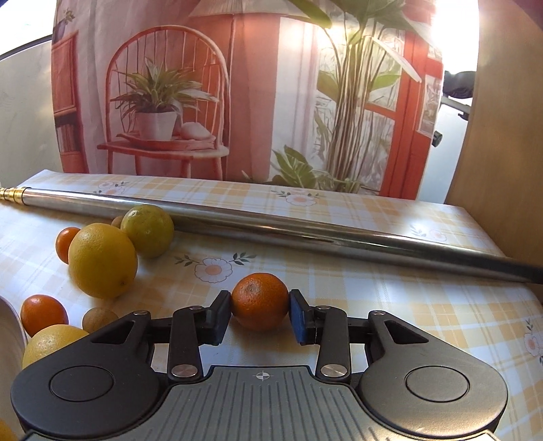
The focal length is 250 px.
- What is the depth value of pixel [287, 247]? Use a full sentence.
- From where the picture was taken, pixel [287, 247] is about 22.6 centimetres away.
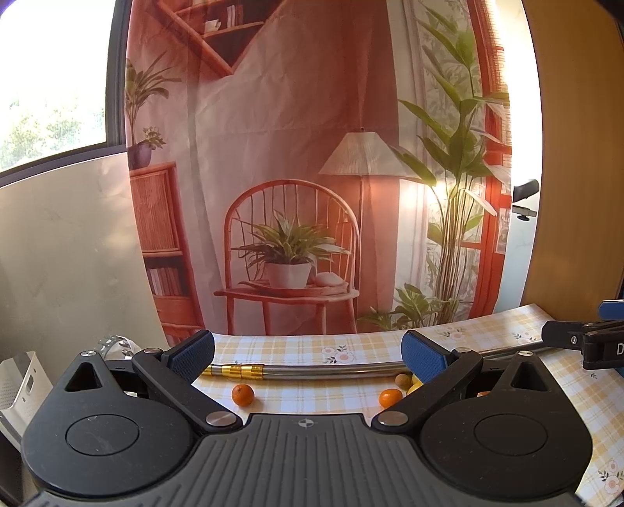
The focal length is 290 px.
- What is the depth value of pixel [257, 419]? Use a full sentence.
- From where the picture was taken, pixel [257, 419] is about 6.0 centimetres away.
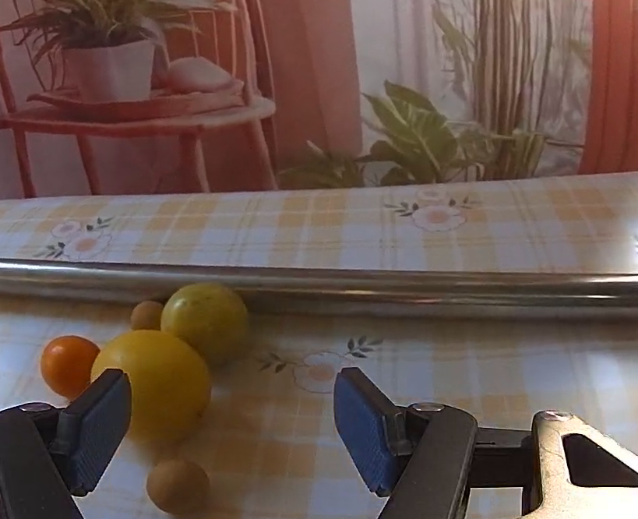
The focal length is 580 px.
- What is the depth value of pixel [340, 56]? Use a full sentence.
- From where the picture was taken, pixel [340, 56] is about 67.0 centimetres away.
